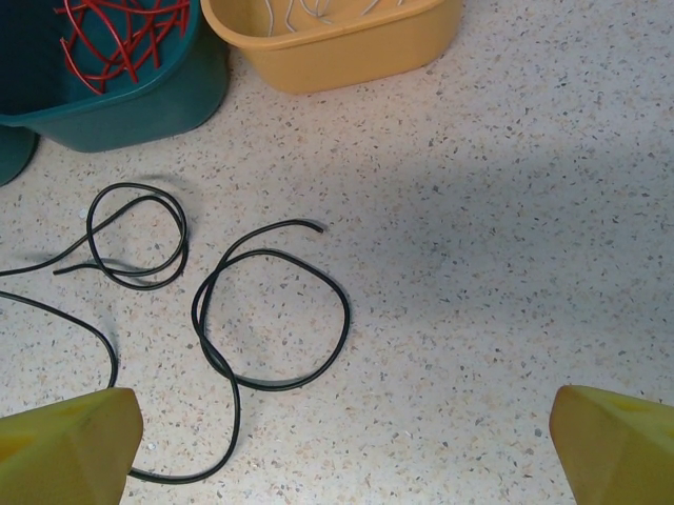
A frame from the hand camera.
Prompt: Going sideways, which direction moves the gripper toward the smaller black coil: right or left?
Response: left

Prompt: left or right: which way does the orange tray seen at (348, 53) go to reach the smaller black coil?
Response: left

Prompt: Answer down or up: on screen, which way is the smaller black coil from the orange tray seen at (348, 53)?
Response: down

